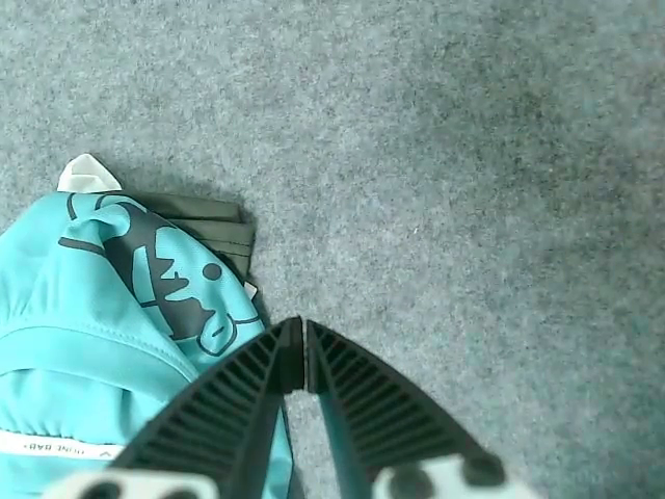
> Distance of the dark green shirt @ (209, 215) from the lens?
27.0 cm.
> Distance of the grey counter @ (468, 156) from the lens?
25.3 cm.
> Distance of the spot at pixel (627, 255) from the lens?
23.8 cm.
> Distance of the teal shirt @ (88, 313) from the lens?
22.5 cm.
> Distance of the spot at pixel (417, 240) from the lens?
26.0 cm.
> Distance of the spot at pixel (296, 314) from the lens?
27.6 cm.
